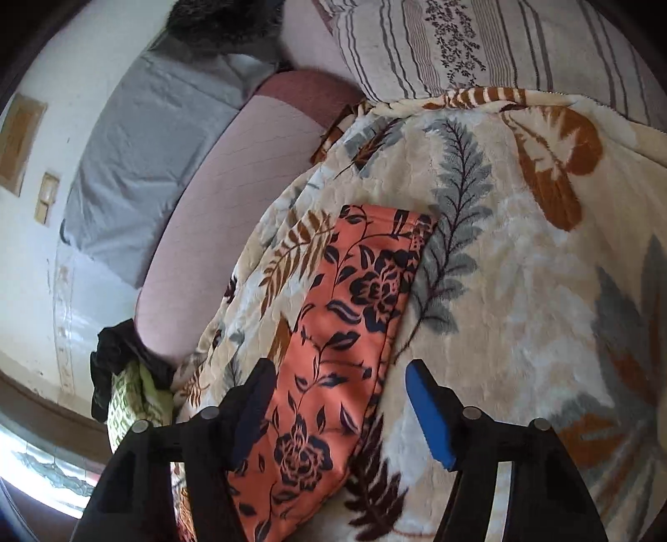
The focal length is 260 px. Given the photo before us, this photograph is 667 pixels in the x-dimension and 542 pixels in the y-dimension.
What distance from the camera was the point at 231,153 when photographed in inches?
15.45

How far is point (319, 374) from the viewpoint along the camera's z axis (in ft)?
0.713

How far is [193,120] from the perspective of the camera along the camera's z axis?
388 millimetres

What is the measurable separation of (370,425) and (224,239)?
397 mm

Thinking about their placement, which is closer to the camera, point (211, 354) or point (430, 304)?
point (430, 304)

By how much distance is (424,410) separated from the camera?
87 millimetres

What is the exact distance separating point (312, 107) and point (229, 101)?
0.663ft

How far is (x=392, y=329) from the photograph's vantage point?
7.46 inches

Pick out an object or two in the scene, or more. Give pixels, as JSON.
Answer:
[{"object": "striped cushion", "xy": [480, 46]}]

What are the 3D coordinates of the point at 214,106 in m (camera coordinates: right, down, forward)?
(-0.263, -0.396, 0.386)

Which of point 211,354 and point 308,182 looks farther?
point 211,354

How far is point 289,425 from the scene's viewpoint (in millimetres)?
227

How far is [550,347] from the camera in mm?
105

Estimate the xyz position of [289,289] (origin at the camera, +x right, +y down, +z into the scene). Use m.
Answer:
(-0.062, -0.006, 0.321)

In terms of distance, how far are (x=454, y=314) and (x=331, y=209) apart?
214 mm

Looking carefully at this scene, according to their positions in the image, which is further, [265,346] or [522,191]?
[265,346]

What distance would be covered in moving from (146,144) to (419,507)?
0.725 m

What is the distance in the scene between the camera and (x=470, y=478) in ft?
0.147
